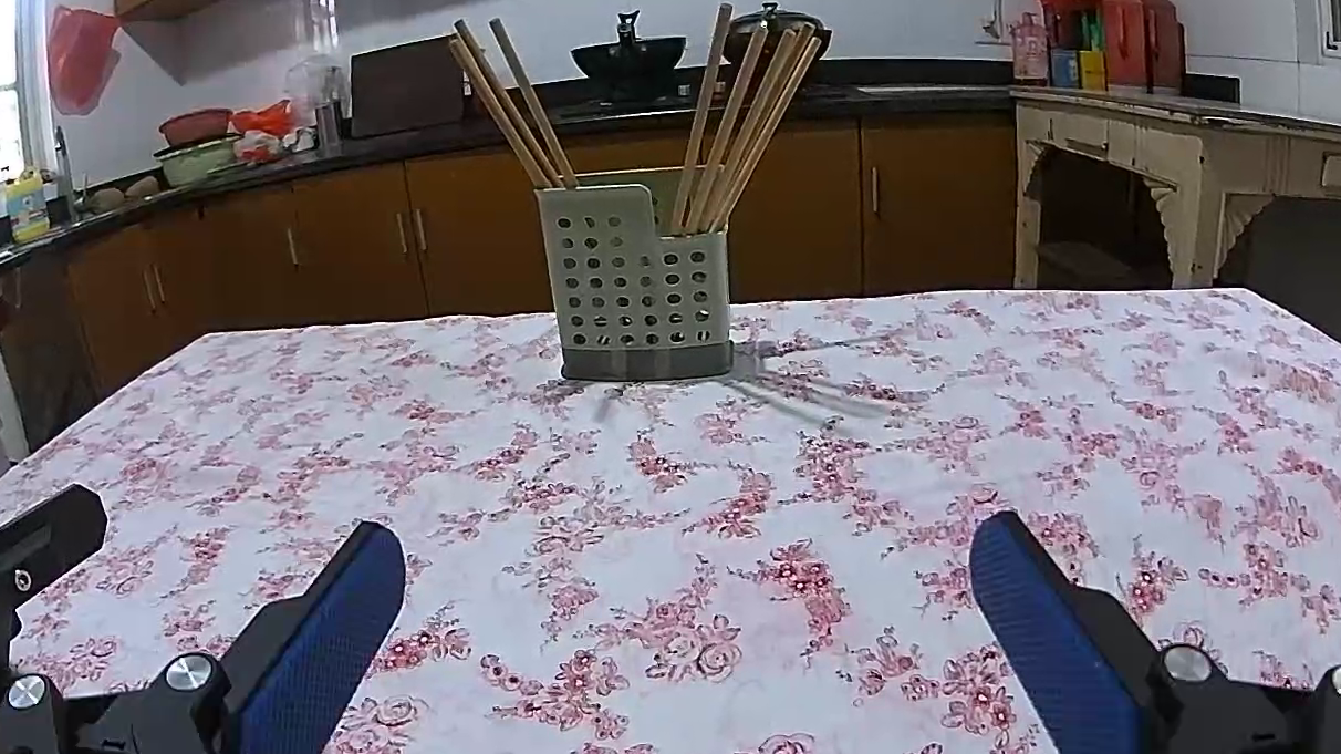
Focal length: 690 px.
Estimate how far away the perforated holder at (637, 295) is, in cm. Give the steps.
True size ≈ 12.6 cm
Edges: (552, 283), (727, 268)
Size in pixels = √((727 - 552)² + (283 - 268)²) = 176 px
Distance from the camera = focal length × true size / size in pixels = 690 × 12.6 / 176 = 49.4 cm
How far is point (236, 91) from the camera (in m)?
2.10
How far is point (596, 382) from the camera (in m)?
0.51
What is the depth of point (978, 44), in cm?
195.4
